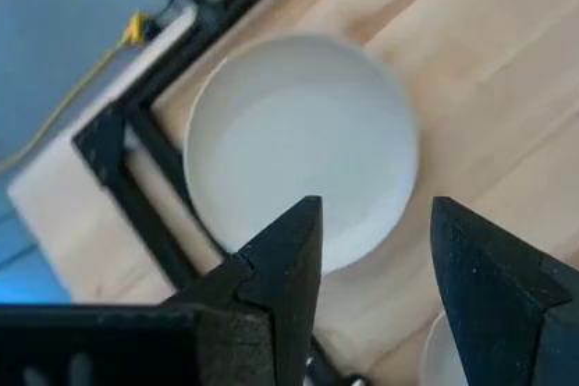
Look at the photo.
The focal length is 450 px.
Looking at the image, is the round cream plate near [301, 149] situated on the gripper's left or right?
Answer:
left
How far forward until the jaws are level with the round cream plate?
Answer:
approximately 27.3 cm
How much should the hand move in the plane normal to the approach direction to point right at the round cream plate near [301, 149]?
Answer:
4.6 cm to the left; 8.9 cm down
